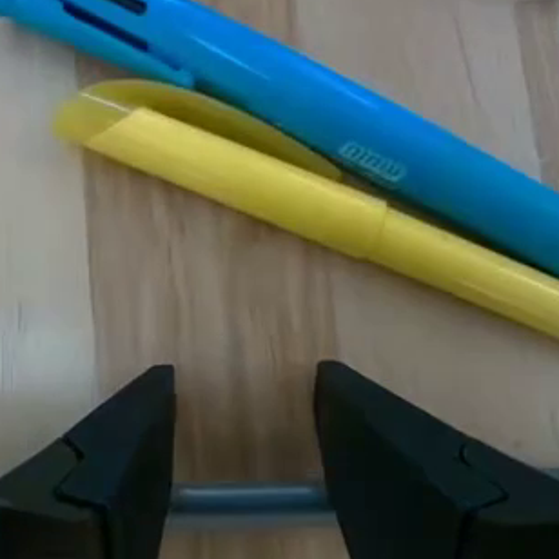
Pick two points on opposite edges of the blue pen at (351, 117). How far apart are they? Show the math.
Real span ≈ 1.3 cm
Endpoints: (333, 158), (365, 89)
Span in the image = √((365 - 333)² + (158 - 89)²) = 76 px
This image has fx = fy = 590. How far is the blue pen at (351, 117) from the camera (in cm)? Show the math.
Depth = focal length × real span / span in the image = 590 × 1.3 / 76 = 10.1 cm
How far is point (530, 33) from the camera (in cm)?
11.8
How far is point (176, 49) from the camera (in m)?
0.108
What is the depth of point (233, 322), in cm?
11.4
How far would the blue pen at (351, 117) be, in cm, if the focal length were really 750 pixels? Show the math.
Depth = focal length × real span / span in the image = 750 × 1.3 / 76 = 12.8 cm
